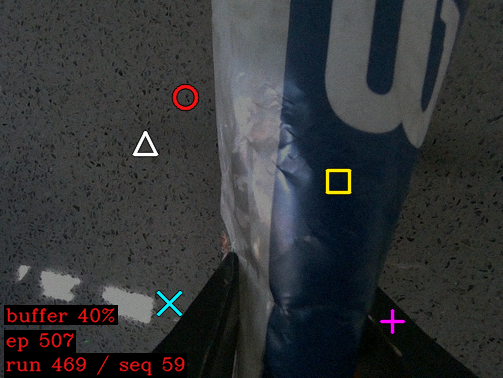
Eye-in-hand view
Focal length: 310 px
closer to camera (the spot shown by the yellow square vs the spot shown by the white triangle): The spot shown by the yellow square.
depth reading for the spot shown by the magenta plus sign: 6.7 cm.
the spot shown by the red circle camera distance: 14.8 cm.
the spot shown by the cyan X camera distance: 15.6 cm.
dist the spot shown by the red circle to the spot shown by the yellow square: 10.8 cm.
